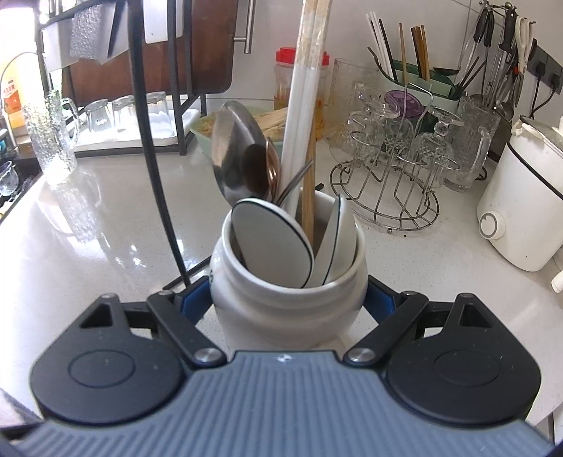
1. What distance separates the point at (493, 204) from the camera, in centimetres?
It's about 28.0 cm away.
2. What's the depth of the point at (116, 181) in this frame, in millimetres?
Somewhere near 337 mm.
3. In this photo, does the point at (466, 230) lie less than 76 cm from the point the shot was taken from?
Yep.
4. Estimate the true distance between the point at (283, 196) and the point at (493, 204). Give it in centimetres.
Around 34.8 cm, point to point.
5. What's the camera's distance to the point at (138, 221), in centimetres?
Its depth is about 28.3 cm.
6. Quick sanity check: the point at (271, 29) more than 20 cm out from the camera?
Yep.
